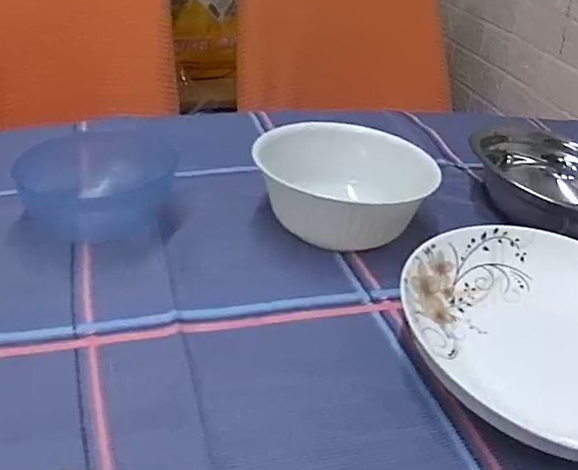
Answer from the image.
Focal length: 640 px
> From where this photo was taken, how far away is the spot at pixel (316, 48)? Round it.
99 cm.
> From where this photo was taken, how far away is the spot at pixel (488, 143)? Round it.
47 cm.
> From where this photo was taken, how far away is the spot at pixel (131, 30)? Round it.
86 cm.
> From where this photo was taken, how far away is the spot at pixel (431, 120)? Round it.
60 cm.
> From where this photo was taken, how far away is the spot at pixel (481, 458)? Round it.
25 cm.
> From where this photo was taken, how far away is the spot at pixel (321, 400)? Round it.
27 cm.
